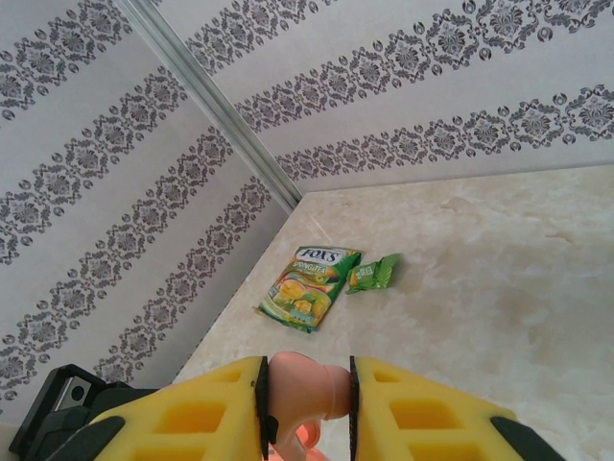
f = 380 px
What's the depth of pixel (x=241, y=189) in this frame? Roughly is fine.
roughly 79 cm
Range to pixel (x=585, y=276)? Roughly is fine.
roughly 37 cm
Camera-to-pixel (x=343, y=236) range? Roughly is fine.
roughly 65 cm
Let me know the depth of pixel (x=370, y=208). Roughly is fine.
roughly 66 cm
